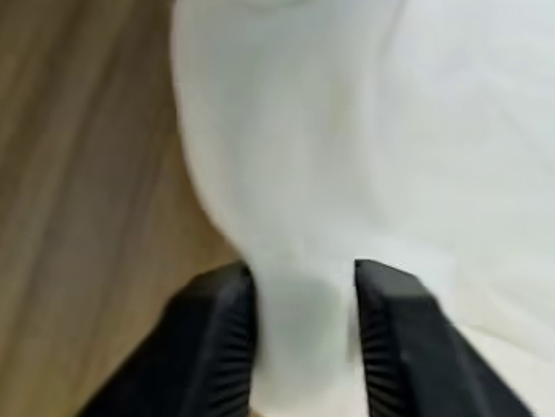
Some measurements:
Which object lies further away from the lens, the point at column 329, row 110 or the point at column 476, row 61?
the point at column 476, row 61
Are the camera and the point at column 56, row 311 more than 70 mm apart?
yes
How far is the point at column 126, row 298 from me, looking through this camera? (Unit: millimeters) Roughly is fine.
117 mm
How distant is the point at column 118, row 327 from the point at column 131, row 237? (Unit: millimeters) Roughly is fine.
22 mm
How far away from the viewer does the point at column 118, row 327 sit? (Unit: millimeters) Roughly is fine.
115 mm
